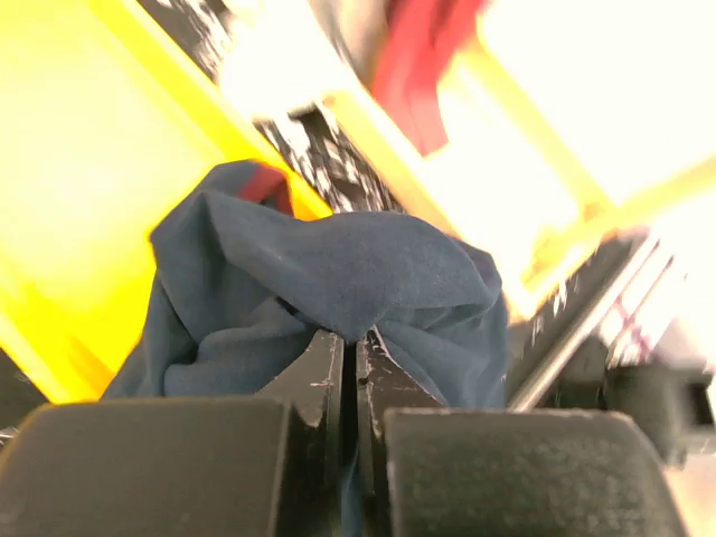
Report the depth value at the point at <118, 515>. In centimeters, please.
2.8
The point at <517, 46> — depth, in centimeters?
60.1
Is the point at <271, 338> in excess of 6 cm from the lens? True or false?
true
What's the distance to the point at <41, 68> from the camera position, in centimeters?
40.1
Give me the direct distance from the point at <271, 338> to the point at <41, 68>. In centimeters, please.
43.6
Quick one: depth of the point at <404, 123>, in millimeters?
488
